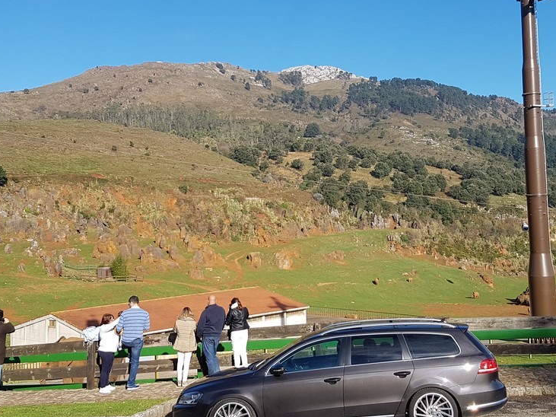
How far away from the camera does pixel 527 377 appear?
13.0m

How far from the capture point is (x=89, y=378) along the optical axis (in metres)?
14.4

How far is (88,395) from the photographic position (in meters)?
13.7

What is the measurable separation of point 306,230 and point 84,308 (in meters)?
38.1

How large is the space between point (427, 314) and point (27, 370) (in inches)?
1342

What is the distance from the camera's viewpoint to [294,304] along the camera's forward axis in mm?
38226

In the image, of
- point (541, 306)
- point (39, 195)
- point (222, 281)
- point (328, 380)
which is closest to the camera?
point (328, 380)

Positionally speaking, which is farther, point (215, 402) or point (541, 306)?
point (541, 306)

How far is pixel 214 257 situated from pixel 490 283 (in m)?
24.9

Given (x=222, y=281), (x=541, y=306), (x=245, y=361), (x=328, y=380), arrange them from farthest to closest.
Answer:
1. (x=222, y=281)
2. (x=541, y=306)
3. (x=245, y=361)
4. (x=328, y=380)

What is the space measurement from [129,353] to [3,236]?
46.0 m

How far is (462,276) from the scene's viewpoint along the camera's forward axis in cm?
6262

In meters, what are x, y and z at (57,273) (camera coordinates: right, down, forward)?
(-15.89, 4.68, 51.44)

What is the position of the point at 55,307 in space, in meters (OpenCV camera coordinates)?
(-13.34, 5.90, 42.81)

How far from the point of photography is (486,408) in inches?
375

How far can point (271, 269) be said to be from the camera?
196 feet

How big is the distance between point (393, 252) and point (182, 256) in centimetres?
2211

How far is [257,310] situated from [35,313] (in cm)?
1398

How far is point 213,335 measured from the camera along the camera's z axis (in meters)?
13.7

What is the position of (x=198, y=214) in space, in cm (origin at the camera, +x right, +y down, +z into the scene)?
(-777, 63, 6930)

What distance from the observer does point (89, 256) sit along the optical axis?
184 feet

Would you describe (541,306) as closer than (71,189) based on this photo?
Yes

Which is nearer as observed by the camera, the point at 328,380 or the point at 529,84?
the point at 328,380
